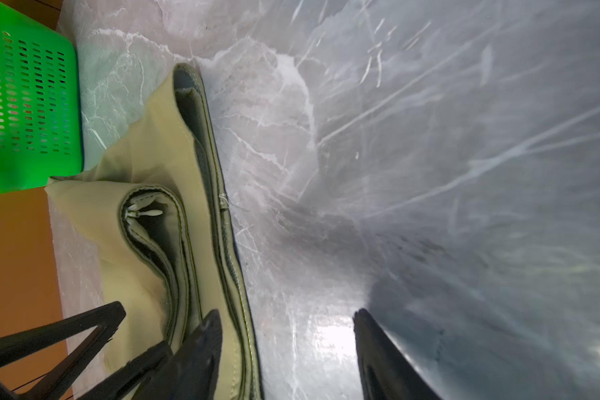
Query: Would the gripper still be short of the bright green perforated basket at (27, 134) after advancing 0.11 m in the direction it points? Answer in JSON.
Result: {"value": true}
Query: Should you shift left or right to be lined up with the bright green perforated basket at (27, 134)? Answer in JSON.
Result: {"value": "left"}
